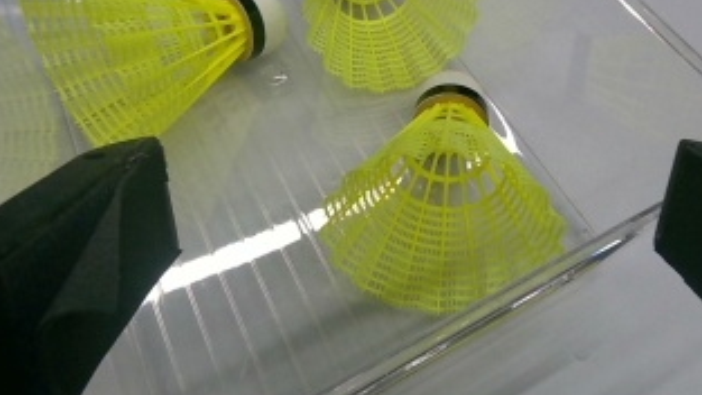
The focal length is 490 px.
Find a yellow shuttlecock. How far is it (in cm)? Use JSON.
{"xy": [391, 12], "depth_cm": 19.8}
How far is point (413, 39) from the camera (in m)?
0.191
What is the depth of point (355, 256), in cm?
16.1
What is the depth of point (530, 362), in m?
0.152
